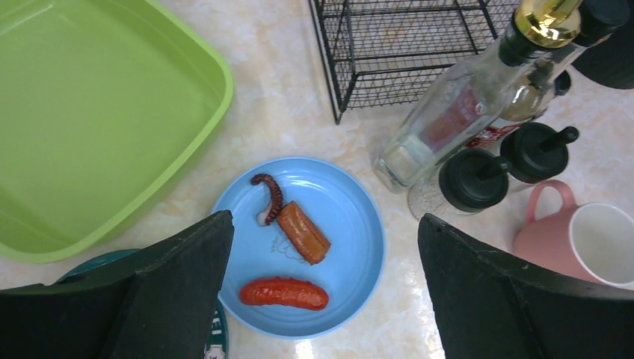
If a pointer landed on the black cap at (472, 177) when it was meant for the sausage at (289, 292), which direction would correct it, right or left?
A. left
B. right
A
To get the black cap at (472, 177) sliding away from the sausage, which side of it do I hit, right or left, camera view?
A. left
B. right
A
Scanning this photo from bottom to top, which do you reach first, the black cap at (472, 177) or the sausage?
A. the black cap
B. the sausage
B
